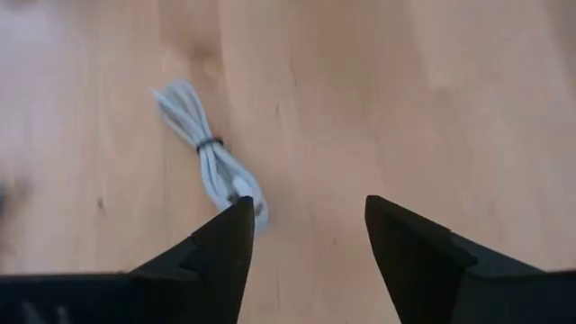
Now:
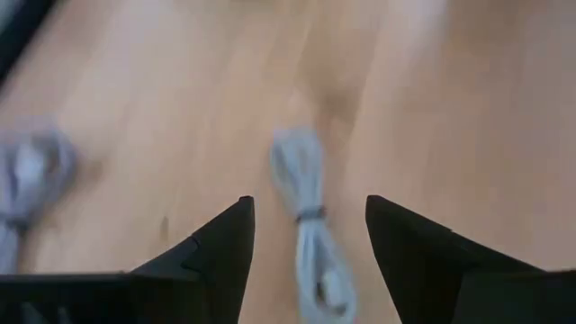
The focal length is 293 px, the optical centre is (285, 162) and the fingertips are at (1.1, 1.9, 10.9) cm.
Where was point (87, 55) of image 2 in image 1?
out of view
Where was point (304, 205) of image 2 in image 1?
[199, 138]
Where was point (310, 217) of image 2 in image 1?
[206, 143]
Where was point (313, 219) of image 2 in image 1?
[208, 143]
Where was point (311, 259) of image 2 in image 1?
[215, 171]
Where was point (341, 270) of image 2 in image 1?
[245, 174]
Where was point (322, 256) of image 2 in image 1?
[226, 166]
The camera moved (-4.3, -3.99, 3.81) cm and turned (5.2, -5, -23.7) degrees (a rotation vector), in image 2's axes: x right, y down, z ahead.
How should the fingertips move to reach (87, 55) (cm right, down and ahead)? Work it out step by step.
In image 1: out of view, so can't triangulate
Depth ≈ 20.6 cm
Right of the camera ≈ -14.1 cm
Down from the camera ≈ -7.6 cm
From the fingertips = (right, down, depth) - fingertips = (-14.1, -7.6, 20.6) - (1.1, 1.9, 10.9) = (-15.2, -9.5, 9.7) cm
Between the fingers? no
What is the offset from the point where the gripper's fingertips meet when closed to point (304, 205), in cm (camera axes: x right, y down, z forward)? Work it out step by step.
In image 1: (199, 138)
Lens distortion: small
With the camera's turn undone = (199, 138) rotated by (-5.2, 5, 23.7) degrees = (237, 138)
Disparity in x = 237 - 304 = -67 px
Pixels from centre = 237 - 285 = -48 px
Depth = (focal length · move right - pixels from centre · move ahead) / disparity = (293 · (-4.3) - (-48) · 3.81) / (-67) = (-1259.9 - (-182.88)) / (-67) = -1077.02 / (-67) = 16.1 cm
Right of the camera = (x - centre x) · depth / focal length = (304 - 285) · 16.1 / 293 = 1.0 cm
Down from the camera = (y - centre y) · depth / focal length = (205 - 162) · 16.1 / 293 = 2.4 cm
From the fingertips = (right, down, depth) - fingertips = (1.0, 2.4, 16.1) - (1.1, 1.9, 10.9) = (-0.1, 0.5, 5.2) cm
Between the fingers? no
